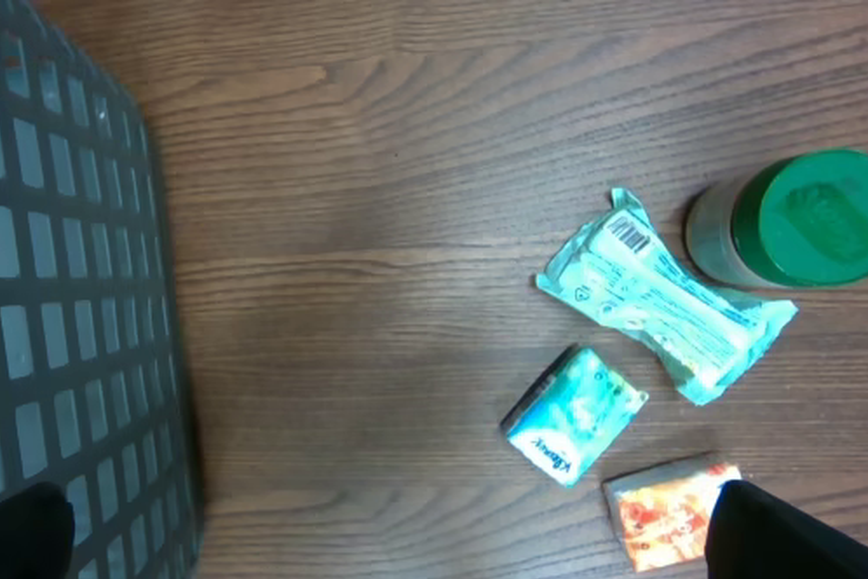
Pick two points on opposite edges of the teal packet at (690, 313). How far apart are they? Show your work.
Physical size: about 12.4 cm
Edges: (579, 231), (756, 362)
Size in pixels = sqrt((756 - 579)^2 + (362 - 231)^2) = 220 px
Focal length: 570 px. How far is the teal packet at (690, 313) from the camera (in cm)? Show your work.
Distance from the camera = focal length * physical size / size in pixels = 570 * 12.4 / 220 = 32.1 cm
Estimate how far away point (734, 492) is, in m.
0.085
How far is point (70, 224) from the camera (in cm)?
24.5
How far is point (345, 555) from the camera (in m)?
0.393
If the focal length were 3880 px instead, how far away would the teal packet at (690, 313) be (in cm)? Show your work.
Distance from the camera = focal length * physical size / size in pixels = 3880 * 12.4 / 220 = 218.7 cm
